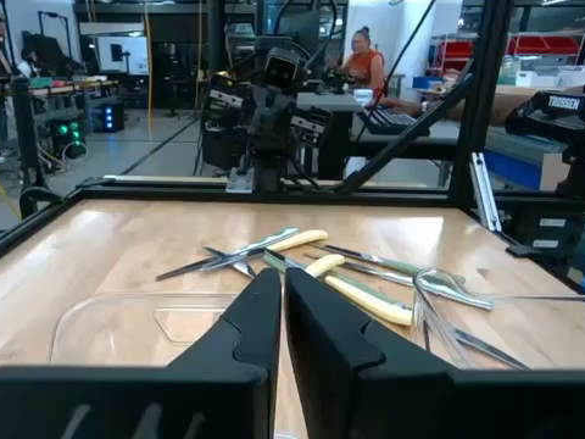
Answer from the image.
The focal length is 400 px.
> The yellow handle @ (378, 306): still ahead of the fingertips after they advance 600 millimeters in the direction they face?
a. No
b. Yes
a.
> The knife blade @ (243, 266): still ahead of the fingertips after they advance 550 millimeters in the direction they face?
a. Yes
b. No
b.
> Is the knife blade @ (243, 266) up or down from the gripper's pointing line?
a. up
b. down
b.
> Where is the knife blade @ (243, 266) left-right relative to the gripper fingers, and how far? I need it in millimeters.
14 millimeters left
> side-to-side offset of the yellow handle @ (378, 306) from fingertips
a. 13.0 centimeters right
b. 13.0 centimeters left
a.
